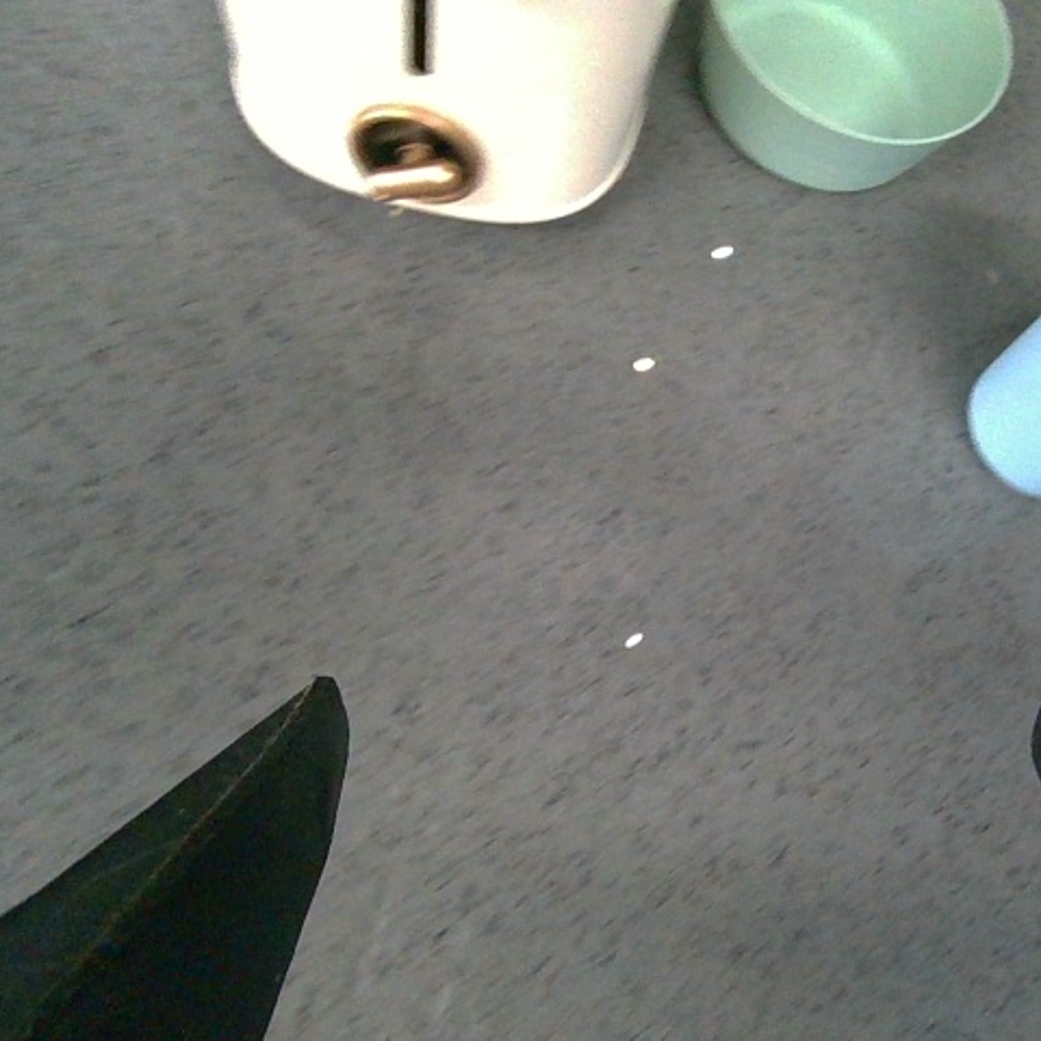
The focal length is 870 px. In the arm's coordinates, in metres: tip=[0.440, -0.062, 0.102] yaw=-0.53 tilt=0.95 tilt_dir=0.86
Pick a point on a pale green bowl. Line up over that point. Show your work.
Pale green bowl: pixel (836, 92)
Spot straight below the gripper: (482, 825)
Gap right in the picture ≈ 0.121 m
Gap up in the picture ≈ 0.294 m
Picture right, in the arm's axes = (cos(yaw), sin(yaw)) = (cos(-0.53), sin(-0.53)) = (0.863, -0.506)
Picture up, in the arm's axes = (-sin(yaw), cos(yaw)) = (0.506, 0.863)
Move = gap right × picture right + gap up × picture up = 0.121 × (0.863, -0.506) + 0.294 × (0.506, 0.863) = (0.253, 0.192) m
Target = tip + move = (0.440, -0.062) + (0.253, 0.192) = (0.693, 0.130) m
Length of the move = √(0.253² + 0.192²) = 0.318 m
Already lined up (within 0.02 m)? 0.318 ≥ 0.02, so no
